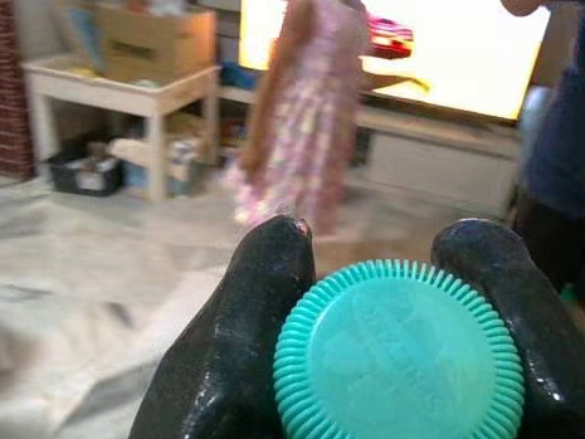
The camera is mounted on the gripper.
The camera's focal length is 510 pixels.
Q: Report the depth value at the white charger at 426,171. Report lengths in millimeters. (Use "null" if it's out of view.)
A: null
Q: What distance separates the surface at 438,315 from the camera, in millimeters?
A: 66 mm
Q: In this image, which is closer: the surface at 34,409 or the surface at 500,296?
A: the surface at 500,296
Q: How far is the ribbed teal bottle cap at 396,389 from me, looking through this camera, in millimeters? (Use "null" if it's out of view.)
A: 62 mm
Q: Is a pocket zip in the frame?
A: no
